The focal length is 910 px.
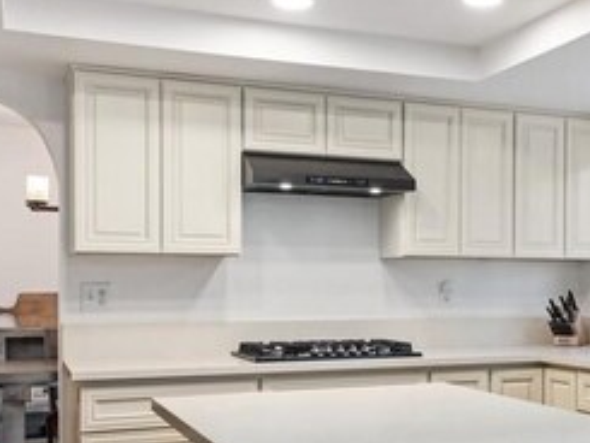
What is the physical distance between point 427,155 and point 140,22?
1487 millimetres

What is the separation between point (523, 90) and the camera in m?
4.23

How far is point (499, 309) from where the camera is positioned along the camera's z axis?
16.0 feet

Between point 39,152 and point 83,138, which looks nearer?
point 83,138

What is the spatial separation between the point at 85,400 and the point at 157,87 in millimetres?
1364

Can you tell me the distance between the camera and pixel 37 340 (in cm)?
686

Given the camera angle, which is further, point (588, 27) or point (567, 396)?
point (567, 396)

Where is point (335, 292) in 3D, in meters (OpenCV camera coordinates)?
(0.22, 0.36, 4.60)

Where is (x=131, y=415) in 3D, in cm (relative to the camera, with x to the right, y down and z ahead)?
(-63, 77, 369)

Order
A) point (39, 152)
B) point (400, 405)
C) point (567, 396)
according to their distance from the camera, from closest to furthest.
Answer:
point (400, 405) < point (567, 396) < point (39, 152)

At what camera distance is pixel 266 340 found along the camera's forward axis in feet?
14.6

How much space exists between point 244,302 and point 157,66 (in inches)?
46.2

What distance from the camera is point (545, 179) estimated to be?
15.2 ft

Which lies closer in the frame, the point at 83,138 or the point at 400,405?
the point at 400,405

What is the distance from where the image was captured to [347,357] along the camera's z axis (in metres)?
4.03

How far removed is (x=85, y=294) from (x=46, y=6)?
129 centimetres

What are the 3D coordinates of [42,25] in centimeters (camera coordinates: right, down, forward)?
(-90, -70, 359)

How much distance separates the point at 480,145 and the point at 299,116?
938 millimetres

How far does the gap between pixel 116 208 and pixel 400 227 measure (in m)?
1.31

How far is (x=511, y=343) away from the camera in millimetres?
4826

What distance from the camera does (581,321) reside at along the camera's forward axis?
4.90 m

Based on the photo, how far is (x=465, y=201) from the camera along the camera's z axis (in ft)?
14.7

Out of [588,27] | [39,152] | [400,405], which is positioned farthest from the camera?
[39,152]
